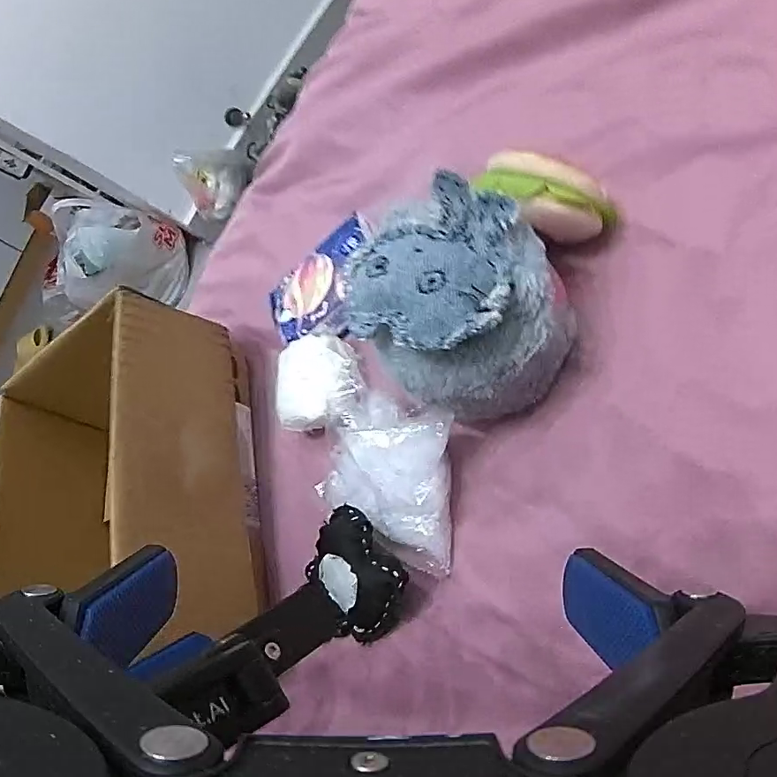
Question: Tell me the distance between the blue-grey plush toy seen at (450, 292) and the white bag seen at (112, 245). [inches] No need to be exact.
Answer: ~47 in

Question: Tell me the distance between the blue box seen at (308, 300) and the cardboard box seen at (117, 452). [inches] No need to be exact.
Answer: ~5 in

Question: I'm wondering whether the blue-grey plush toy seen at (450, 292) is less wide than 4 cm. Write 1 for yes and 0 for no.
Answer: 0

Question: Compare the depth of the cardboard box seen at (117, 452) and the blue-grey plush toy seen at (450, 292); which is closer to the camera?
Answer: the blue-grey plush toy

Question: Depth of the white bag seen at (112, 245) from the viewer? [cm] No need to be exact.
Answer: ~122 cm

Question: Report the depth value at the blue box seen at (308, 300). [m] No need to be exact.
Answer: ~0.33 m

